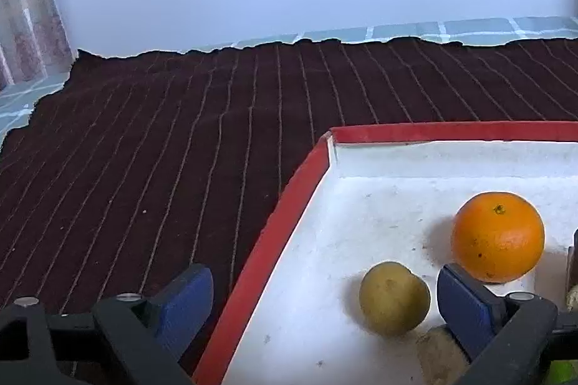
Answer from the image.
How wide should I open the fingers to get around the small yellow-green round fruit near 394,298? That'd be about 3.0 cm.
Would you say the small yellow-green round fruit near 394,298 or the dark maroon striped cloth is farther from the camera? The dark maroon striped cloth sits farther back.
